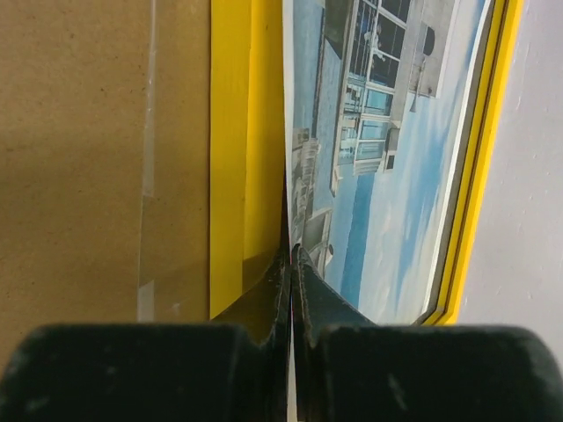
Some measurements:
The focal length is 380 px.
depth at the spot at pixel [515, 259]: 43.8 cm.
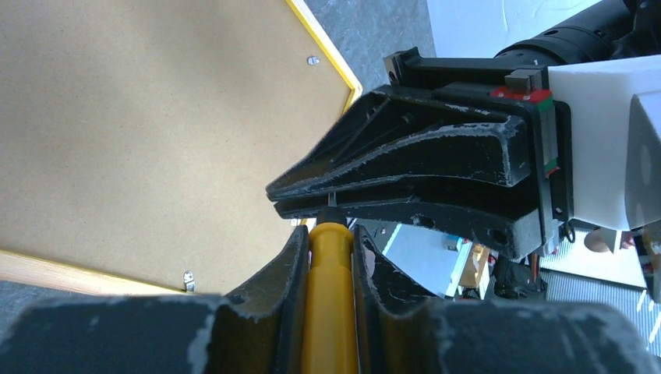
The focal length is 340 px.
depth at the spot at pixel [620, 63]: 10.8 cm.
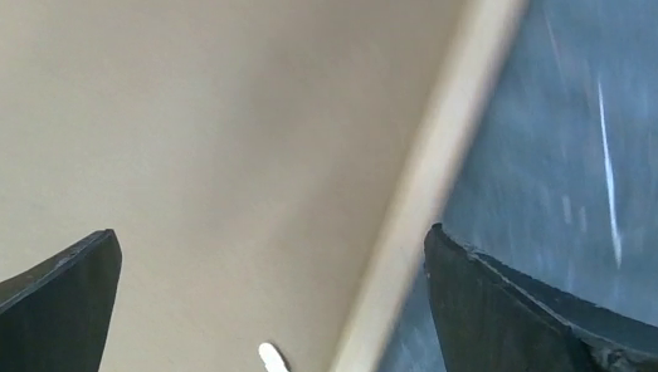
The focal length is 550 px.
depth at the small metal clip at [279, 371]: 24.0 cm.
